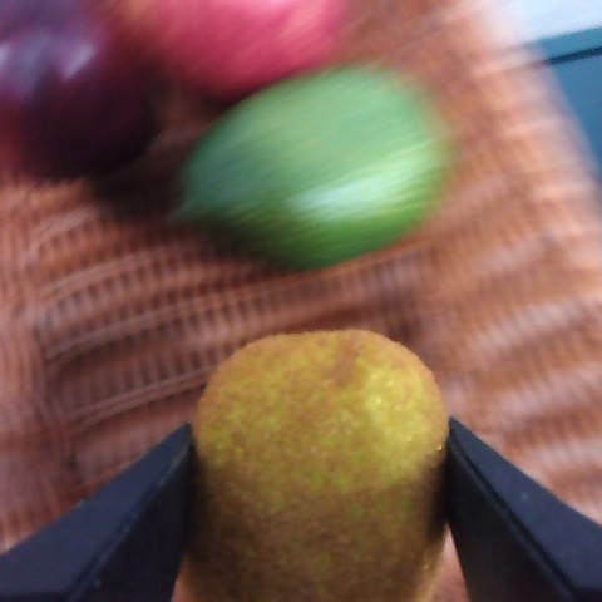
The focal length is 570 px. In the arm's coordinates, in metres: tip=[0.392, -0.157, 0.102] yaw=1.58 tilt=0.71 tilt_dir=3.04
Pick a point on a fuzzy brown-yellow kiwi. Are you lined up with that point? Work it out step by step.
Fuzzy brown-yellow kiwi: at (320, 427)
Where the gripper would land if lowered vertically: (325, 438)
Error right in the image ~ -0.003 m
Error up in the image ~ -0.001 m
Image right, in the arm's axes = (cos(yaw), sin(yaw)) = (cos(1.58), sin(1.58)) = (-0.009, 1.000)
Image up, in the arm's axes = (-sin(yaw), cos(yaw)) = (-1.000, -0.009)
Move = error right * image right + error up * image up = -0.003 * (-0.009, 1.000) + (-0.001) * (-1.000, -0.009) = (0.001, -0.003) m
Goal = tip + move = (0.392, -0.157) + (0.001, -0.003) = (0.393, -0.160) m
Distance to move = sqrt(0.001**2 + (-0.003)**2) = 0.003 m
Lined up (within 0.02 m)? 0.003 < 0.02, so yes
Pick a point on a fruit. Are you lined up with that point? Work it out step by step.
Fruit: at (326, 166)
Where the gripper would land if lowered vertically: (325, 438)
Error right in the image ~ 0.003 m
Error up in the image ~ 0.076 m
Image right, in the arm's axes = (cos(yaw), sin(yaw)) = (cos(1.58), sin(1.58)) = (-0.009, 1.000)
Image up, in the arm's axes = (-sin(yaw), cos(yaw)) = (-1.000, -0.009)
Move = error right * image right + error up * image up = 0.003 * (-0.009, 1.000) + 0.076 * (-1.000, -0.009) = (-0.076, 0.002) m
Goal = tip + move = (0.392, -0.157) + (-0.076, 0.002) = (0.316, -0.155) m
Distance to move = sqrt((-0.076)**2 + 0.002**2) = 0.076 m
Lined up (within 0.02 m)? 0.076 >= 0.02, so no
